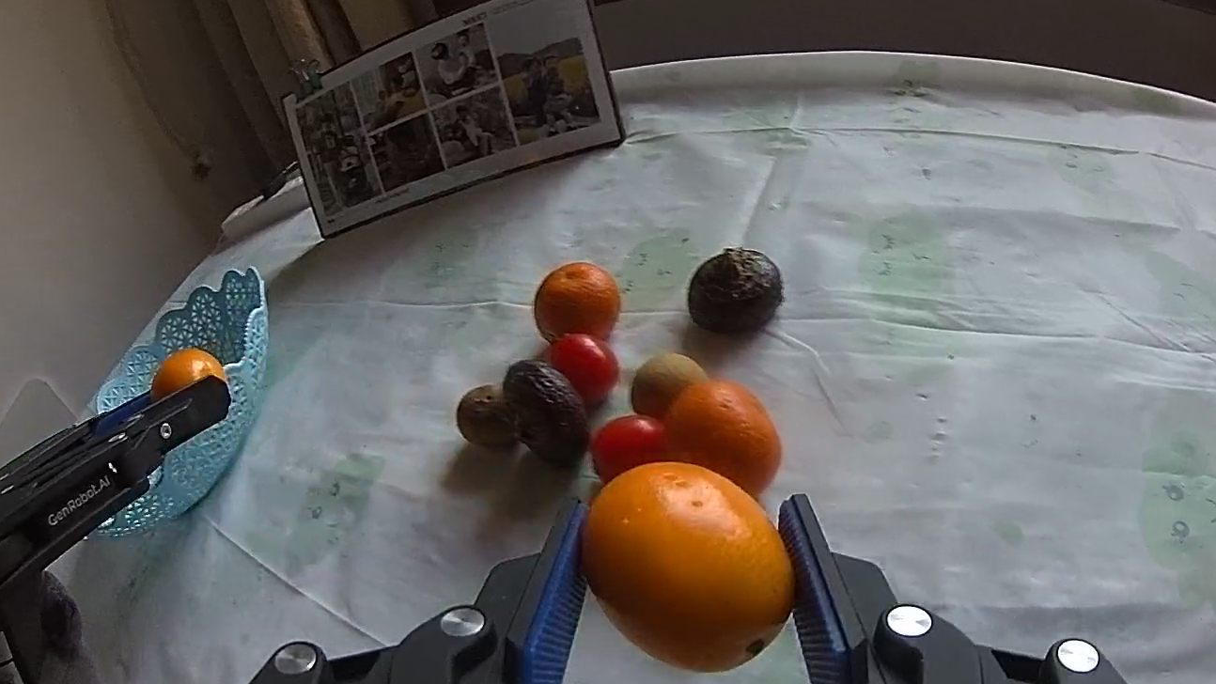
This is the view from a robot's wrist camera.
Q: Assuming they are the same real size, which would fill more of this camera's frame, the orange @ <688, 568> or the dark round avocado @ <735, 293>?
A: the orange
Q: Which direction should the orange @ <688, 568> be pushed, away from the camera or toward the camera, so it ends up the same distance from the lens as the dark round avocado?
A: away from the camera
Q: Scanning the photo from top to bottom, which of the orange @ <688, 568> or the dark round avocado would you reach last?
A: the orange
